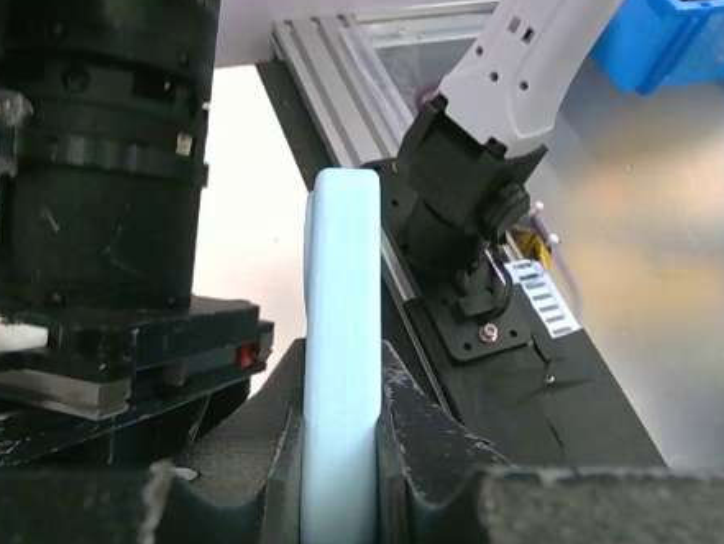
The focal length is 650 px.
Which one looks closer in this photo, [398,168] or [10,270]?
[10,270]

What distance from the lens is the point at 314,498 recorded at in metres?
0.095

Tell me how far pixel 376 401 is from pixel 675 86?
74.2 cm

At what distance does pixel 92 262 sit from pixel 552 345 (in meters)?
0.411

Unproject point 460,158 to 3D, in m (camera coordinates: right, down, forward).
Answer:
(0.061, -0.070, 0.403)

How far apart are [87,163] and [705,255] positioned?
22.74 inches

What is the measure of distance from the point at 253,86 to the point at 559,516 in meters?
0.614

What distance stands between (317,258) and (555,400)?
1.303 feet

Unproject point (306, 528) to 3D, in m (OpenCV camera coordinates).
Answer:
(-0.008, 0.038, 0.094)

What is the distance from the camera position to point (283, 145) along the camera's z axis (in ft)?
1.873

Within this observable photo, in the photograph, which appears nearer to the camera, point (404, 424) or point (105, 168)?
point (404, 424)

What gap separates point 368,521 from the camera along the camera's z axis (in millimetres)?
95

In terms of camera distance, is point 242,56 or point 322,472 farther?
point 242,56

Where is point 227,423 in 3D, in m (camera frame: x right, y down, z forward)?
(-0.020, 0.023, 0.095)

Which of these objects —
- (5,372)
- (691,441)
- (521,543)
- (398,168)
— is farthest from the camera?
(691,441)

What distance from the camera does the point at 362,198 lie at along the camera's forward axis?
118mm

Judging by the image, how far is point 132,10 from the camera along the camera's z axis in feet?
0.459

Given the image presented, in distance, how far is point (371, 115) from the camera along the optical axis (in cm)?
61.3

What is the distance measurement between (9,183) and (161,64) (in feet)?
0.141

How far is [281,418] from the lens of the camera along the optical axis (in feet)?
0.315

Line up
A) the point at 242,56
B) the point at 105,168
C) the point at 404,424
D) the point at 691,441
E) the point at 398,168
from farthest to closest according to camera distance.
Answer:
the point at 242,56 → the point at 691,441 → the point at 398,168 → the point at 105,168 → the point at 404,424

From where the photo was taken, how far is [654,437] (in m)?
0.468

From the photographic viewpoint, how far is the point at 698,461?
46.3cm
